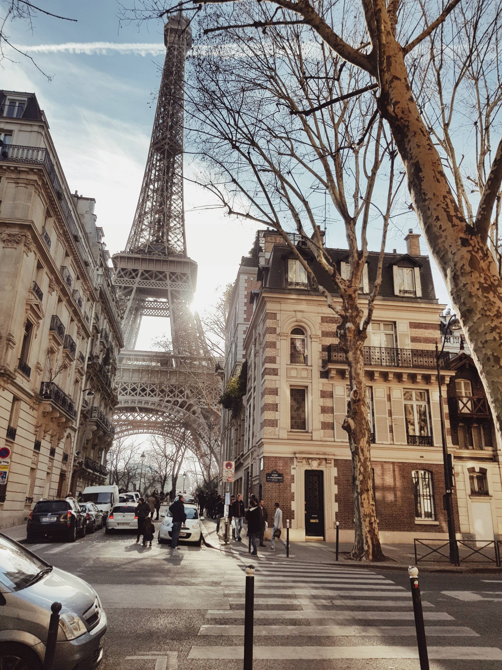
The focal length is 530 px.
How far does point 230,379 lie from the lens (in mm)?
35781

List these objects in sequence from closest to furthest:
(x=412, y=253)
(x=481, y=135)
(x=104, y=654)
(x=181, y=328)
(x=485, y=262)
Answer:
1. (x=485, y=262)
2. (x=104, y=654)
3. (x=481, y=135)
4. (x=412, y=253)
5. (x=181, y=328)

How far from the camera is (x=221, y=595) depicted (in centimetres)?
905

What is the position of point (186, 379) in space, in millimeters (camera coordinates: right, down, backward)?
(-6569, 4589, -54531)

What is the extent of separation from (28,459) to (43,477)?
3.80 metres

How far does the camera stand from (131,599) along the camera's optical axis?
8.34m

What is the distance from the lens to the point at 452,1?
6.21m

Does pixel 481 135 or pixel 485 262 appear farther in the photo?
pixel 481 135

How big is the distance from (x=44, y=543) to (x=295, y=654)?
14.9 m

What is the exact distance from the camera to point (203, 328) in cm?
5678

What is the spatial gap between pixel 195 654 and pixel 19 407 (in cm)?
2024

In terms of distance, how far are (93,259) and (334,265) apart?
26.4 m

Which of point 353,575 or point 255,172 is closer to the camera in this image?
point 353,575

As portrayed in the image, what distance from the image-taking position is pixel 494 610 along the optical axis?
873 centimetres

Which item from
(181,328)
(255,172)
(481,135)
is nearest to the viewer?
(481,135)

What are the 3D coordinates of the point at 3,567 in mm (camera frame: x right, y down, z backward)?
(-2218, 2080, -4781)

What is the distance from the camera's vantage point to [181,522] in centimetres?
1720

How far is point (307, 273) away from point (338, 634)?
1544cm

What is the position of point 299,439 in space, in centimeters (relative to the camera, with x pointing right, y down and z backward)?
(215, 461, -2362)

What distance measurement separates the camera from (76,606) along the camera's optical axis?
4793 mm

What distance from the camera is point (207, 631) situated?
265 inches

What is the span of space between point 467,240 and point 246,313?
36876 millimetres

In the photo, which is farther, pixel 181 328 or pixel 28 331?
pixel 181 328
